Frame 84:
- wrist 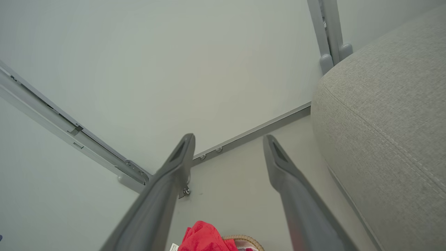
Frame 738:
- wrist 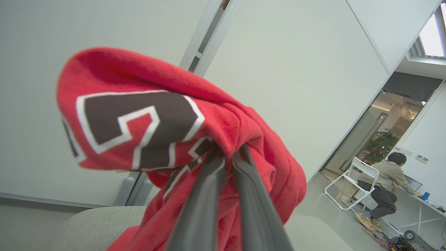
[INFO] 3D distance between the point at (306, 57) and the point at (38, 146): 98.8cm
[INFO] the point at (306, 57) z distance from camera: 68.8cm
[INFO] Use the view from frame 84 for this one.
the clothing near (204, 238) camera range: 42.1cm
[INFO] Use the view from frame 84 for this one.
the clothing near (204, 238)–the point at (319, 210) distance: 44.6cm
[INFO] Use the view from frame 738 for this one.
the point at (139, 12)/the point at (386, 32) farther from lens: the point at (386, 32)
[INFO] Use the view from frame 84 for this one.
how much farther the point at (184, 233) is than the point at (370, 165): 43.4cm
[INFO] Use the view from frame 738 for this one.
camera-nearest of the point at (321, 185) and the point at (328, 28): the point at (328, 28)
